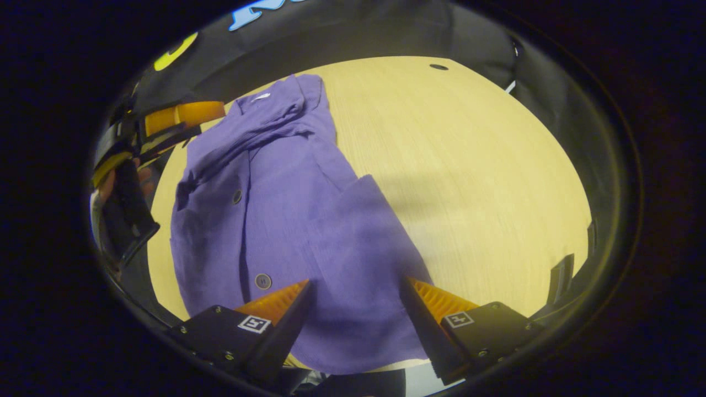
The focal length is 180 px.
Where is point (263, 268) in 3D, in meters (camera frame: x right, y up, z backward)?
(-0.091, -0.076, -0.152)

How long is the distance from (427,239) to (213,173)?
1.053ft

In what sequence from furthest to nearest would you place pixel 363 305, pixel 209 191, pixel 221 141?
pixel 221 141
pixel 209 191
pixel 363 305

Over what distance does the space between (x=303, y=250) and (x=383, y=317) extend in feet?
0.32

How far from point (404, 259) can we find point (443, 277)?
0.04 m

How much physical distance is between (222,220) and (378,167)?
0.21 m

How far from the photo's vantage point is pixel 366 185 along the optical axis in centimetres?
16.6

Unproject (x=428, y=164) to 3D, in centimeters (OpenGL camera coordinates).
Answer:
(8.1, 4.7, -17.5)

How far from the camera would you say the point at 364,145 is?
0.20 m

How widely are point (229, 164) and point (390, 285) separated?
0.29 meters

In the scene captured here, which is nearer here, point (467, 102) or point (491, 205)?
point (491, 205)

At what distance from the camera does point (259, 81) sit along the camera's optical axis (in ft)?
1.26

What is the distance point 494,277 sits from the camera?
4.56 inches

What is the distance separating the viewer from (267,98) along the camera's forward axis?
0.30 m

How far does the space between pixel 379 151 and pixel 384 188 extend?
0.178ft

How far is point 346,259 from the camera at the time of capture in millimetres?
141

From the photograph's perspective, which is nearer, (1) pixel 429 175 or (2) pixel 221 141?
(1) pixel 429 175

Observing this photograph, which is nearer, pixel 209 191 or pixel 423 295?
pixel 423 295

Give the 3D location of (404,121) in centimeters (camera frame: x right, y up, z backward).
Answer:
(6.6, 12.3, -20.5)

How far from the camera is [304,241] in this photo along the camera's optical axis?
6.23 inches

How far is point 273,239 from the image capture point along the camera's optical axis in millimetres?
164

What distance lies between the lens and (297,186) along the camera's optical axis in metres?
0.19

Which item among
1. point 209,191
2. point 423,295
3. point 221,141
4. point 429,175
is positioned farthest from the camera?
point 221,141
